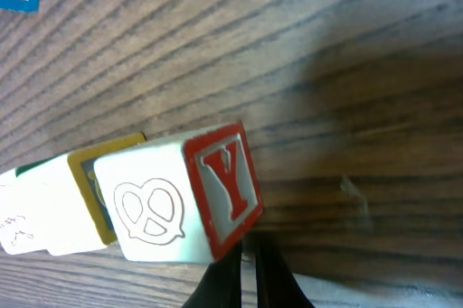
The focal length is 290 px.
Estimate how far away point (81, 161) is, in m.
0.09
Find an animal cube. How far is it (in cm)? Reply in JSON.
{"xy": [179, 186], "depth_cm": 6.5}
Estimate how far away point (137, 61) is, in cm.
10.0
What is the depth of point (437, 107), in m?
0.07
